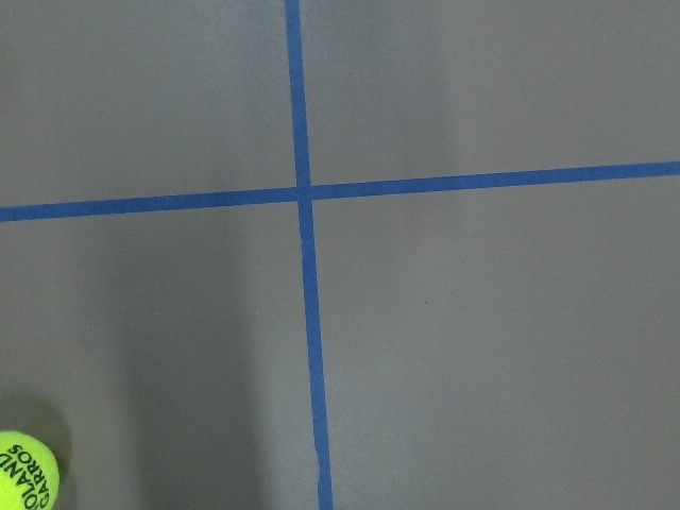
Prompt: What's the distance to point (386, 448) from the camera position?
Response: Depth: 35.0 cm.

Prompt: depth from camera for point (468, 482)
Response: 35.3 cm, roughly.

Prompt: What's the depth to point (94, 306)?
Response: Depth: 34.3 cm.

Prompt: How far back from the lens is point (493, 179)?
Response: Its depth is about 35.3 cm.

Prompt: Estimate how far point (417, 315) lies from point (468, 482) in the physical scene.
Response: 12.7 cm or so.

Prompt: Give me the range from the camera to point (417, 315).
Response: Somewhere near 35.1 cm.

